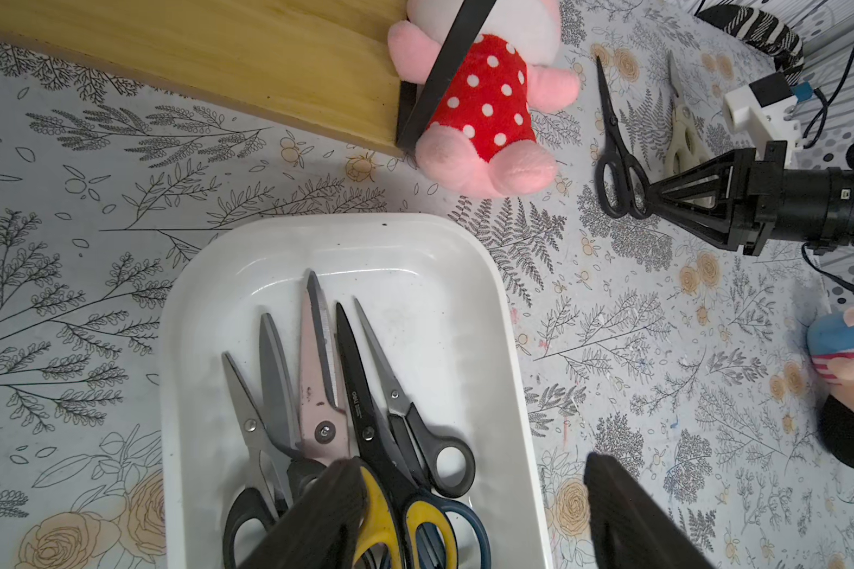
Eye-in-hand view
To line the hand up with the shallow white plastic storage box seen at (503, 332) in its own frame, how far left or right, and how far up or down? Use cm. 2.1 centimeters to the right and 4.5 centimeters down
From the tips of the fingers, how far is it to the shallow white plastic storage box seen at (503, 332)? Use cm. 12.7 centimeters
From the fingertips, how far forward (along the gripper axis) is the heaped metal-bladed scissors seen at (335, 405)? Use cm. 9.9 centimeters
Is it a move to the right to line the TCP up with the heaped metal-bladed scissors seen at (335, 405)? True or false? False
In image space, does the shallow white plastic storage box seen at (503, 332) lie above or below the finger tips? Above
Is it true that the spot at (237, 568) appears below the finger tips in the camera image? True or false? True
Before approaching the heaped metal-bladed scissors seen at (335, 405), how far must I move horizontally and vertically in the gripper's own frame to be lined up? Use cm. 8.0 centimeters to the left and 8.3 centimeters down
